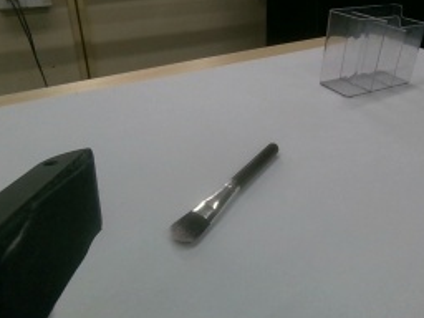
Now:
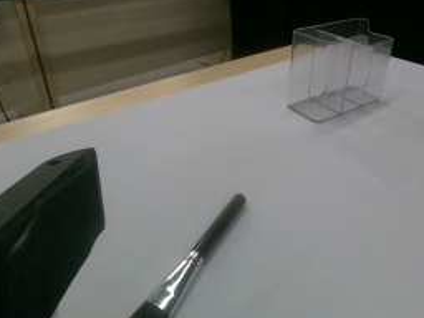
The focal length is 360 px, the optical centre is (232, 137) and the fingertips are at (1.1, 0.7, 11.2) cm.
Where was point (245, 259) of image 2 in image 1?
[276, 193]
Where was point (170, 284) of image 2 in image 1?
[212, 202]
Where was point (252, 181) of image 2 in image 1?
[284, 137]
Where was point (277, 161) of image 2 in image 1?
[308, 125]
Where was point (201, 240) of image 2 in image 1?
[238, 173]
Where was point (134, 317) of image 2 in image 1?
[182, 220]
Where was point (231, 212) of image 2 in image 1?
[264, 157]
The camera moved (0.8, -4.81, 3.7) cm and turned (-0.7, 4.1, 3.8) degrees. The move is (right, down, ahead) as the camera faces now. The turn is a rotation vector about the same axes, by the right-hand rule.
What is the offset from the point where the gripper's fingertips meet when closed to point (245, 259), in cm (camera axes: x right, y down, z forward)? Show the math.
Same point in image 1: (276, 193)
Lens distortion: small
With the camera's turn undone = (276, 193) rotated by (0.7, -4.1, -3.8) degrees = (253, 186)
Disparity in y = 186 − 259 = -73 px
Pixels from centre = 186 − 137 = 49 px
Depth = (focal length × move down − pixels from centre × move ahead) ÷ disparity = (360 × (-4.81) − 49 × 3.7) ÷ (-73) = (-1731.6 − 181.3) ÷ (-73) = -1912.9 ÷ (-73) = 26.2 cm
Right of the camera = (x − centre x) × depth ÷ focal length = (245 − 232) × 26.2 ÷ 360 = 0.9 cm
Down from the camera = (y − centre y) × depth ÷ focal length = (259 − 137) × 26.2 ÷ 360 = 8.9 cm
Offset = (right, down, depth) − fingertips = (0.9, 8.9, 26.2) − (1.1, 0.7, 11.2) = (-0.2, 8.2, 15.0) cm
Between the fingers? no
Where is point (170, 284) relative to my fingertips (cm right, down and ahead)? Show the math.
Same point in image 1: (212, 202)
Lens distortion: small
With the camera's turn undone = (212, 202) rotated by (0.7, -4.1, -3.8) degrees = (190, 200)
Disparity in y = 200 − 284 = -84 px
Pixels from centre = 200 − 137 = 63 px
Depth = (focal length × move down − pixels from centre × move ahead) ÷ disparity = (360 × (-4.81) − 63 × 3.7) ÷ (-84) = (-1731.6 − 233.1) ÷ (-84) = -1964.7 ÷ (-84) = 23.4 cm
Right of the camera = (x − centre x) × depth ÷ focal length = (170 − 232) × 23.4 ÷ 360 = -4.0 cm
Down from the camera = (y − centre y) × depth ÷ focal length = (284 − 137) × 23.4 ÷ 360 = 9.6 cm
Offset = (right, down, depth) − fingertips = (-4.0, 9.6, 23.4) − (1.1, 0.7, 11.2) = (-5.1, 8.9, 12.2) cm
Between the fingers? no
